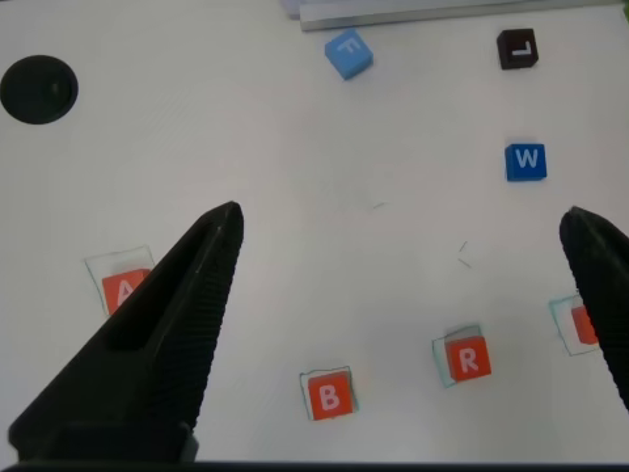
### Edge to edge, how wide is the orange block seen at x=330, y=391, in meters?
about 0.031 metres

